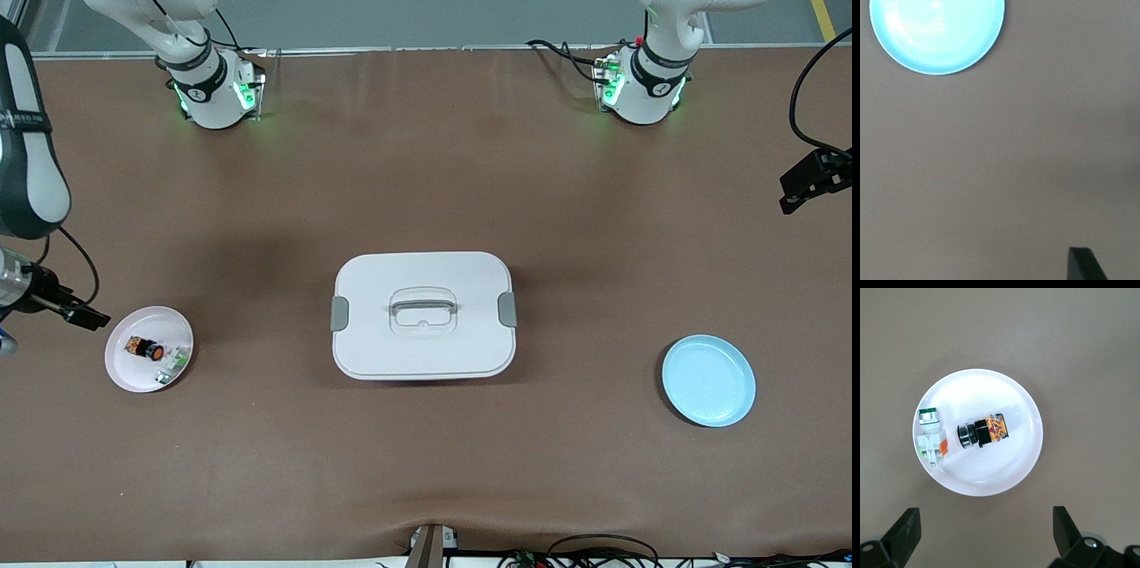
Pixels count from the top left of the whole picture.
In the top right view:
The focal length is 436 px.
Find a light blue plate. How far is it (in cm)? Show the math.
Position in the image: (937, 6)
Opposite edges: (869, 5), (1005, 5)
Size in the image = 1005 - 869 = 136 px
Actual size ~ 18.7 cm
Depth = focal length * actual size / size in the image = 436 * 18.7 / 136 = 59.9 cm
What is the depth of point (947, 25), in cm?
60.7
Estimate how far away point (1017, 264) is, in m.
0.646
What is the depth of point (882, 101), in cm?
63.0
